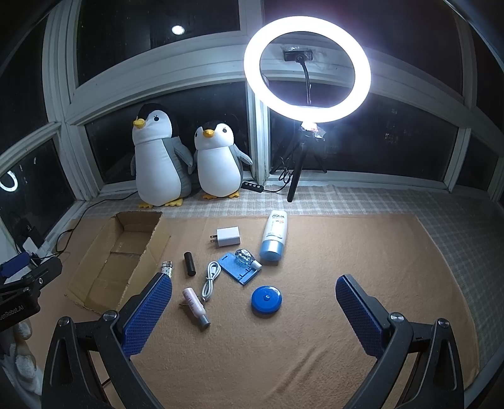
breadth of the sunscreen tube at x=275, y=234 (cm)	4.7
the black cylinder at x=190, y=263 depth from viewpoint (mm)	356
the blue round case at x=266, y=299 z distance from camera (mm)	295
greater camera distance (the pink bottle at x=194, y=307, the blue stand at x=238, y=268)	blue stand
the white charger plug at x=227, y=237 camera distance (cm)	39.8
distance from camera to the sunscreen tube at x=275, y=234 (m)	0.388
